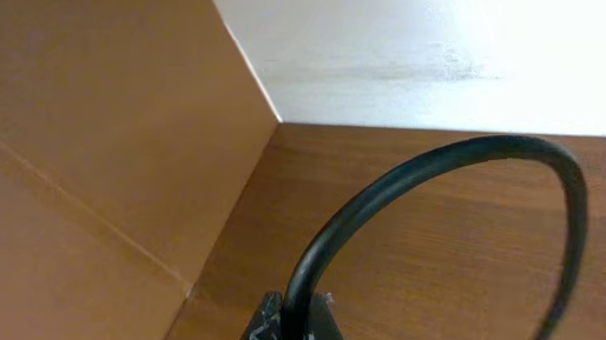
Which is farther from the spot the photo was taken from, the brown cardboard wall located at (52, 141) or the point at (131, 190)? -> The point at (131, 190), by depth.
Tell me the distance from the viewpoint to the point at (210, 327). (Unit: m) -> It's 0.633 metres away.
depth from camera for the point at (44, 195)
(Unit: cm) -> Maybe 47.0 centimetres.
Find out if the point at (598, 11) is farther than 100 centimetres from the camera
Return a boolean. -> False
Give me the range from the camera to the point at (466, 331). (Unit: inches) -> Around 19.8 inches.
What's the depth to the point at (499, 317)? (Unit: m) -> The depth is 0.498 metres.
